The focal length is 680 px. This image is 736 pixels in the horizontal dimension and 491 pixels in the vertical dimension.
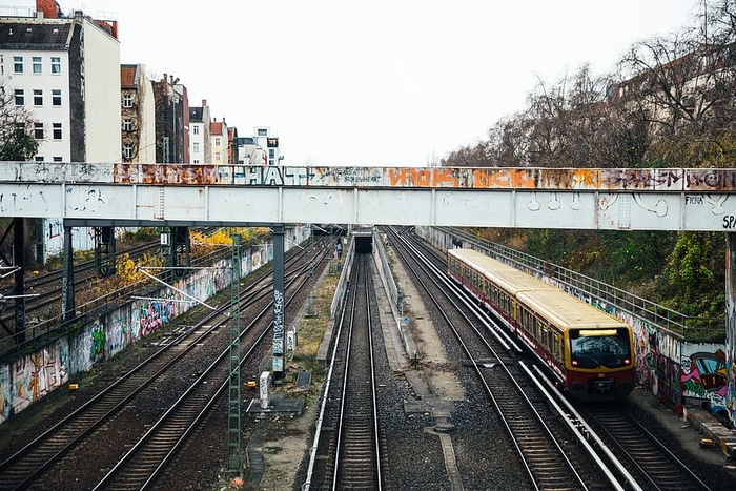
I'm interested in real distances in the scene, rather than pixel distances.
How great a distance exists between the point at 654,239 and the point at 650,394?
10953 millimetres

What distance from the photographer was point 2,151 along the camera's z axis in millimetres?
33031

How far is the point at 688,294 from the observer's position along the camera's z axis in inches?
896

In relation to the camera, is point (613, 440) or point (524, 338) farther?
point (524, 338)

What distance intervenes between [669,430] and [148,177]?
15133mm

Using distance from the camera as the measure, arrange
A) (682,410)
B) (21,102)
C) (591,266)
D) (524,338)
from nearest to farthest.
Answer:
(682,410) < (524,338) < (591,266) < (21,102)

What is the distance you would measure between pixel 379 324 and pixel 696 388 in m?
17.1

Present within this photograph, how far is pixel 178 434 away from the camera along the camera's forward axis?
17.3 metres

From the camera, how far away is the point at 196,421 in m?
18.1

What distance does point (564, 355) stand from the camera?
18656mm

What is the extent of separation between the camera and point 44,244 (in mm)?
38969

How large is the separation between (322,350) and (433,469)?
11.3m

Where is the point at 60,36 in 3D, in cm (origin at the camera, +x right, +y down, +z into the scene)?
(-2250, -1531, 4997)

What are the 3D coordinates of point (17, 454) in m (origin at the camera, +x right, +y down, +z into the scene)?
(-7.88, 4.70, 15.35)

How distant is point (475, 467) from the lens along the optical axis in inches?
594

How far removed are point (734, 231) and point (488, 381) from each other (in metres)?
8.79

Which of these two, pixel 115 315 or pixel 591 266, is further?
pixel 591 266

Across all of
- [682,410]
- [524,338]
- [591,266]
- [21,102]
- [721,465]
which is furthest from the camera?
[21,102]

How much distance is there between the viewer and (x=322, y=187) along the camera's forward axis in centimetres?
1898

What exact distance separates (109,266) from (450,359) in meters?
14.1

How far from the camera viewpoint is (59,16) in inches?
2137

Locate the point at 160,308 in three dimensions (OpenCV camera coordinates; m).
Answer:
(-9.58, 2.91, 31.50)

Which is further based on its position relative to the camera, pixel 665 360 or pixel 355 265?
pixel 355 265
